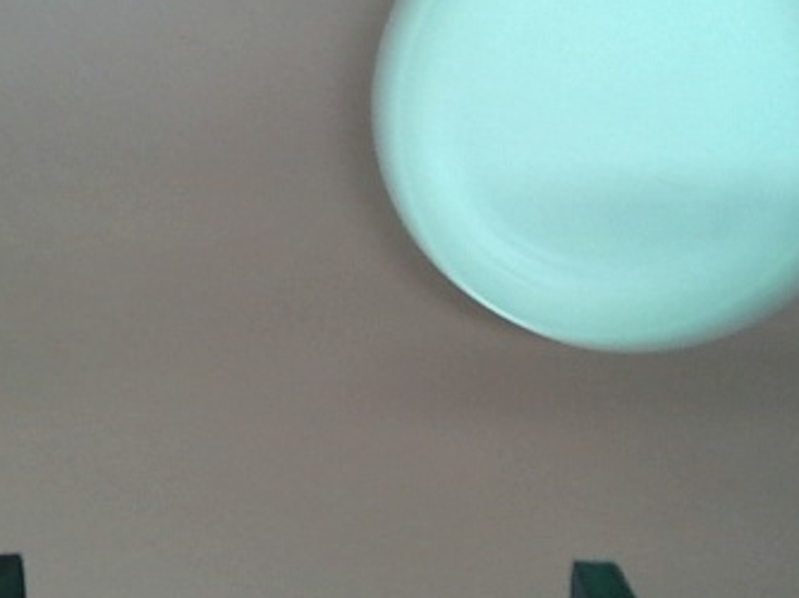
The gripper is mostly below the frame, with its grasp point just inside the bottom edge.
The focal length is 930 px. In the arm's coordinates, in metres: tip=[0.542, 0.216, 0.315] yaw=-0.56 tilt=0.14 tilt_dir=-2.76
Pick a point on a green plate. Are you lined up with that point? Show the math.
Green plate: at (635, 99)
Going straight down, the gripper lands at: (389, 227)
Error right in the image ≈ 0.115 m
Error up in the image ≈ 0.063 m
Image right, in the arm's axes = (cos(yaw), sin(yaw)) = (cos(-0.56), sin(-0.56)) = (0.847, -0.531)
Image up, in the arm's axes = (-sin(yaw), cos(yaw)) = (0.531, 0.847)
Move = error right * image right + error up * image up = 0.115 * (0.847, -0.531) + 0.063 * (0.531, 0.847) = (0.131, -0.008) m
New position = tip + move = (0.542, 0.216) + (0.131, -0.008) = (0.673, 0.208) m
Length of the move = sqrt(0.131^2 + (-0.008)^2) = 0.131 m
Lined up (within 0.02 m)? 0.131 >= 0.02, so no
